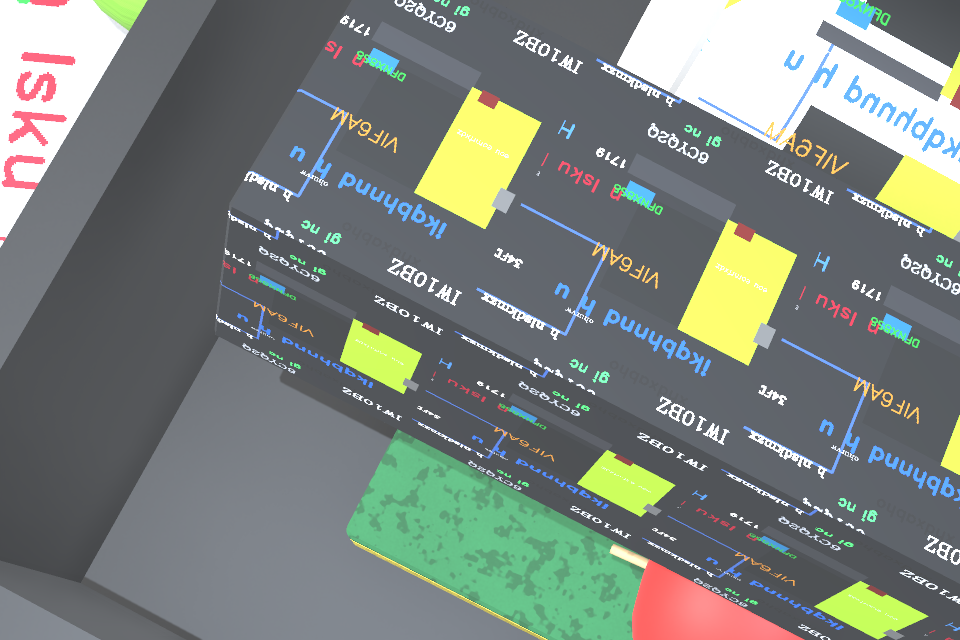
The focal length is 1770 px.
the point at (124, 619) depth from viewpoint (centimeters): 45
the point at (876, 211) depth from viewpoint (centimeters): 35
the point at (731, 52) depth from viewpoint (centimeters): 44
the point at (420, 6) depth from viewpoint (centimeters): 34
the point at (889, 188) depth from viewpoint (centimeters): 44
